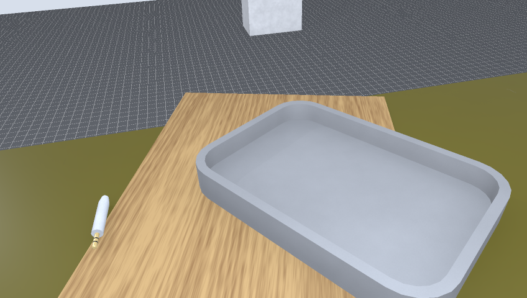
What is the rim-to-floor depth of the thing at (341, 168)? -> approximately 0.018 metres
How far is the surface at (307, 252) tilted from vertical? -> approximately 0°
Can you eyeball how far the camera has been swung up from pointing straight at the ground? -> approximately 55°
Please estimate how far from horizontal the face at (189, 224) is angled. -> approximately 0°
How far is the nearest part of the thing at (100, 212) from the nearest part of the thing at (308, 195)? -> approximately 0.074 metres
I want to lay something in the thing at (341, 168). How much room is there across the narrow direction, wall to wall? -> approximately 0.139 metres
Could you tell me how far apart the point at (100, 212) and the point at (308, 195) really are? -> approximately 0.164 metres
